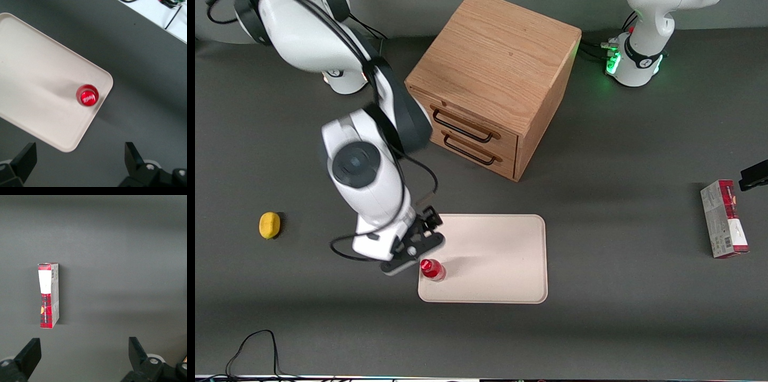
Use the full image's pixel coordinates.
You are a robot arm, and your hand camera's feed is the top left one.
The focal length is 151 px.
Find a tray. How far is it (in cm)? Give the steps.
Location: (20, 78)
Opposite edges: (12, 123), (59, 43)
Size in the image = sqrt((59 - 12)^2 + (123 - 43)^2) = 93 px
Actual size ≈ 27.2 cm
Depth = focal length * actual size / size in the image = 151 * 27.2 / 93 = 44.2 cm
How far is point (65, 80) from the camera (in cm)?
43.8
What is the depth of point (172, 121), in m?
0.463
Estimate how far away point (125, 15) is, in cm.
43.7
